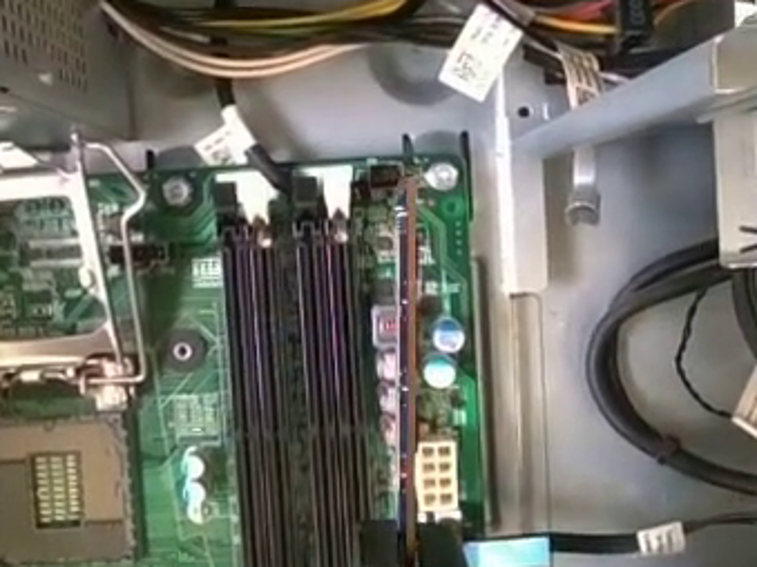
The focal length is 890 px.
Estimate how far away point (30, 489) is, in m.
0.244
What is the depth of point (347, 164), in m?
0.239
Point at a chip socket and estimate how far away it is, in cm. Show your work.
Pixel: (59, 476)
Edge pixels: (54, 423), (62, 561)
Apparent span = sqrt((62 - 54)^2 + (561 - 423)^2) = 138 px
Real span: about 3.9 cm
Depth = focal length * real span / apparent span = 890 * 3.9 / 138 = 25.2 cm
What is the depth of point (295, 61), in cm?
24.1
